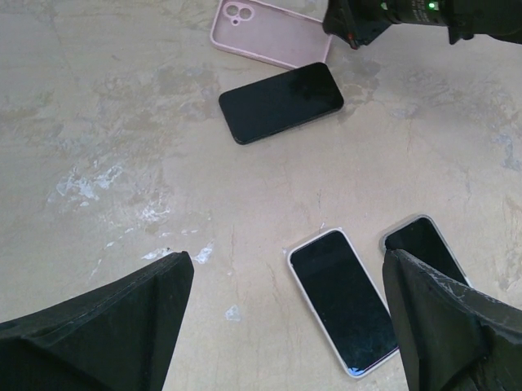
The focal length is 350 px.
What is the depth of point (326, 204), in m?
0.419
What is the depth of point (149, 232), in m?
0.373
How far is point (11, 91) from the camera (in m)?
0.389
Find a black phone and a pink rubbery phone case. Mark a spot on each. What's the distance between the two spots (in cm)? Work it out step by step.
Black phone: pixel (269, 106), depth ≈ 43.5 cm
Pink rubbery phone case: pixel (259, 32), depth ≈ 47.2 cm
Gap in the image plane ≈ 11.2 cm
Depth gap = 47.2 - 43.5 = 3.7 cm
Total distance = √(gap in the image plane² + depth gap²) = √(11.2² + 3.7²) = 11.8 cm
